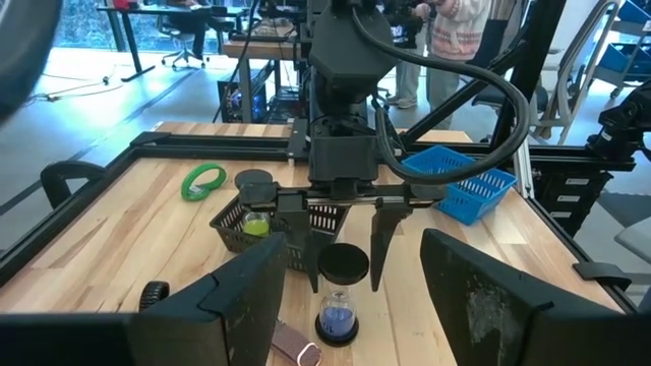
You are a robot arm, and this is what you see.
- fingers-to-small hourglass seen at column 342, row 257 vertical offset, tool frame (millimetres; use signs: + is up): -106
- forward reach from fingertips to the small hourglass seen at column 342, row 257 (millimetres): 160
